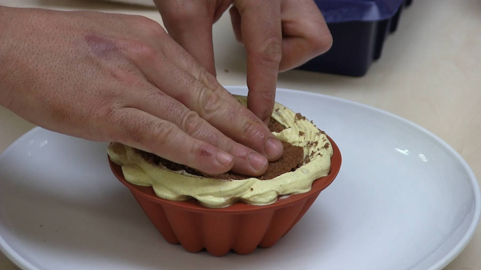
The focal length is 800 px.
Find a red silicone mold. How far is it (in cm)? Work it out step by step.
Position in the image: (229, 219)
Edges: (152, 221), (305, 211)
Apparent size = sqrt((305 - 152)^2 + (221 - 211)^2) = 153 px
Actual size ≈ 11.5 cm
Distance from the camera = focal length * actual size / apparent size = 800 * 11.5 / 153 = 60.1 cm
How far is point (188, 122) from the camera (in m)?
0.58
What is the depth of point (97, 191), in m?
0.68
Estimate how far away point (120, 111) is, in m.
0.56
